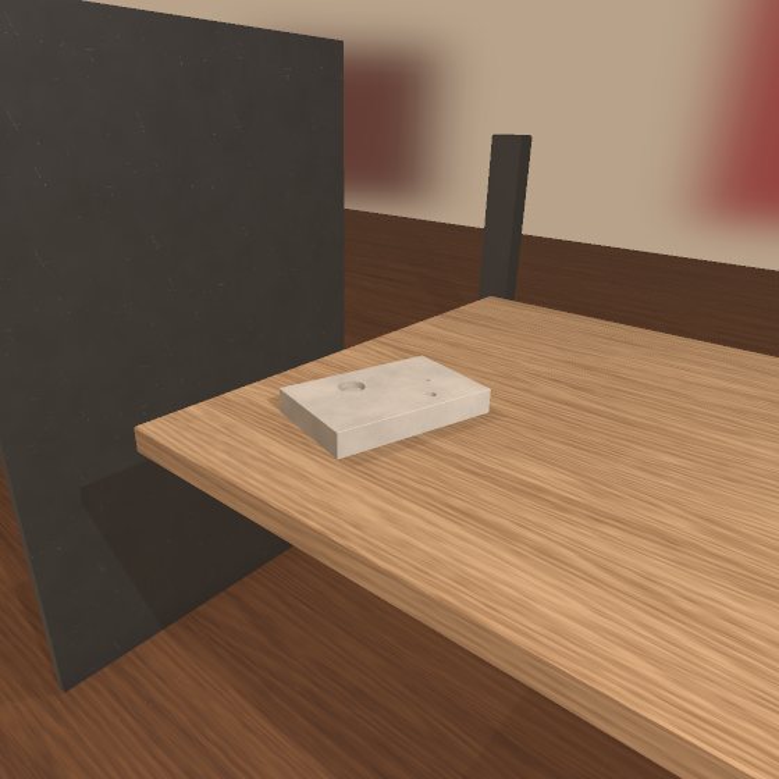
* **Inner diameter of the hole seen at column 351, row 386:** 3 cm
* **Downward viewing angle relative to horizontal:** 24 deg
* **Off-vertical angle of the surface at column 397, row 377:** 90 deg
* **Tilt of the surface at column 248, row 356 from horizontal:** 90 deg
